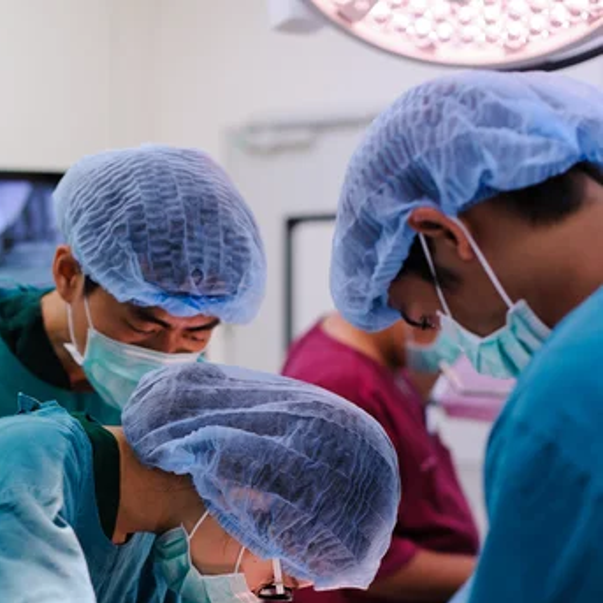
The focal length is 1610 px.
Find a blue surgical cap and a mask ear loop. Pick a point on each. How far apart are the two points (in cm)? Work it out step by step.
Blue surgical cap: at (275, 464), depth ≈ 158.3 cm
Mask ear loop: at (479, 259), depth ≈ 137.8 cm
Difference in the image plane ≈ 24.0 cm
Depth difference = 158.3 − 137.8 = 20.5 cm
Distance = √(difference in the image plane² + depth difference²) = √(24.0² + 20.5²) = 31.6 cm
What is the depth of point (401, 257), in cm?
146.2
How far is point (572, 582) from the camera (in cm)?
119.9
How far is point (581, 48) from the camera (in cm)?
144.7
